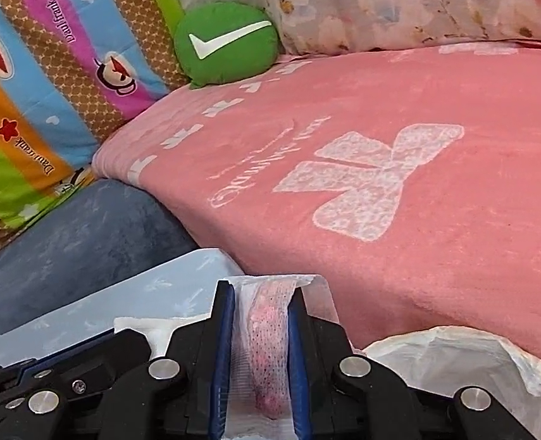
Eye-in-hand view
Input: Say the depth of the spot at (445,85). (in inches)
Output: 26.0 in
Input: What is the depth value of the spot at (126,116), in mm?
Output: 1177 mm
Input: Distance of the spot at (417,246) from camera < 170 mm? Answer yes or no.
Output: No
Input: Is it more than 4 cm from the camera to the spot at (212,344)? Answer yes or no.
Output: Yes
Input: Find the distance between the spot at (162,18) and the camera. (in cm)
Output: 117.9 cm
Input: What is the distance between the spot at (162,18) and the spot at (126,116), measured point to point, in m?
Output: 0.367 m
